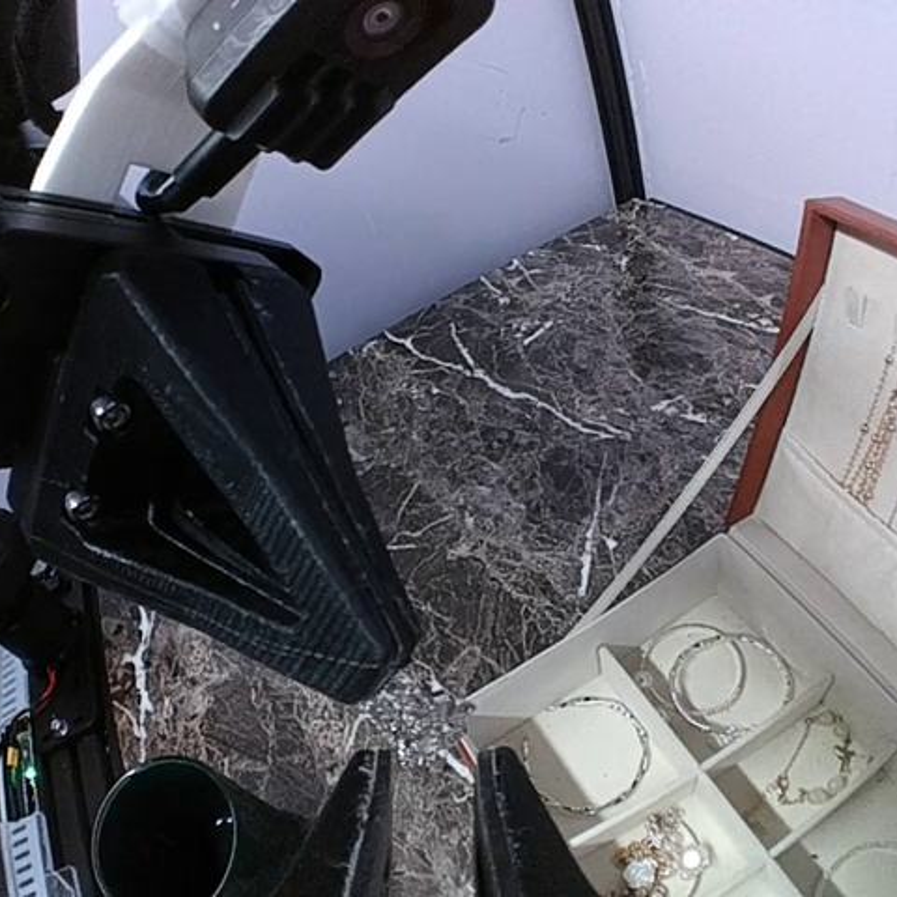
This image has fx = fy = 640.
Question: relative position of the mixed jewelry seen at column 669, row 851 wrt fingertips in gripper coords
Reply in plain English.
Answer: The fingertips will meet the mixed jewelry seen at column 669, row 851 after a gripper-frame move of 11.1 cm to the right, 18.7 cm down and 7.8 cm forward.

